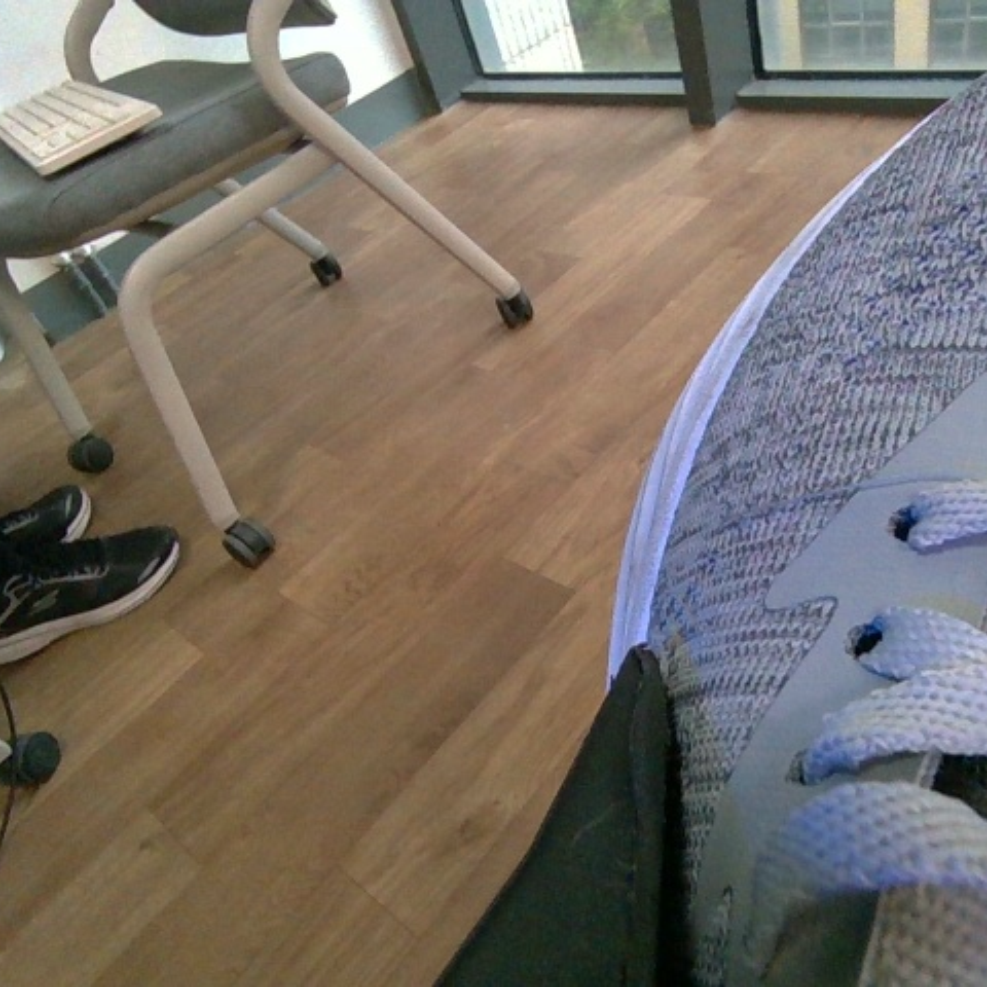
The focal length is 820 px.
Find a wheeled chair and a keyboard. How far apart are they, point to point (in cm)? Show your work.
Wheeled chair: pixel (241, 147), depth ≈ 86.8 cm
Keyboard: pixel (77, 124), depth ≈ 85.3 cm
Offset in the image plane ≈ 16.8 cm
Depth offset = 86.8 - 85.3 = 1.5 cm
Total distance = sqrt(offset in the image plane^2 + depth offset^2) = sqrt(16.8^2 + 1.5^2) = 16.9 cm
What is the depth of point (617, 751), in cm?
7.4
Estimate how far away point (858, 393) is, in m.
0.097
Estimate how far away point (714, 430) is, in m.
0.117
